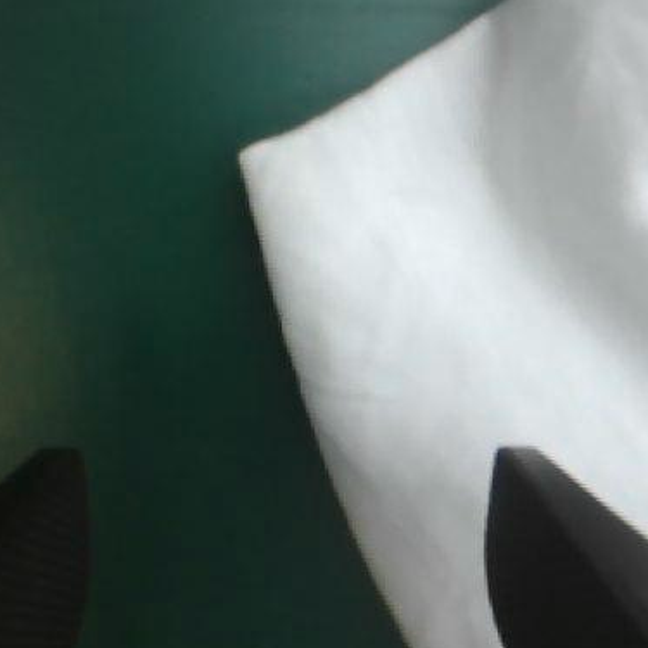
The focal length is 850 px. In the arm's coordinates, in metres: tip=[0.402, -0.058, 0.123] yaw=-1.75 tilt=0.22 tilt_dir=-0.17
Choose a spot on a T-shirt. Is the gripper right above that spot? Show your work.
T-shirt: at (569, 294)
Spot straight below the gripper: (293, 426)
Gap right in the image ≈ 0.048 m
Gap up in the image ≈ 0.024 m
Image right, in the arm's axes = (cos(yaw), sin(yaw)) = (cos(-1.75), sin(-1.75)) = (-0.178, -0.984)
Image up, in the arm's axes = (-sin(yaw), cos(yaw)) = (0.984, -0.178)
Move = gap right · image right + gap up · image up = 0.048 · (-0.178, -0.984) + 0.024 · (0.984, -0.178) = (0.015, -0.052) m
Goal = tip + move = (0.402, -0.058) + (0.015, -0.052) = (0.417, -0.110) m
Distance to move = √(0.015² + (-0.052)²) = 0.054 m
Lined up (within 0.02 m)? 0.054 ≥ 0.02, so no
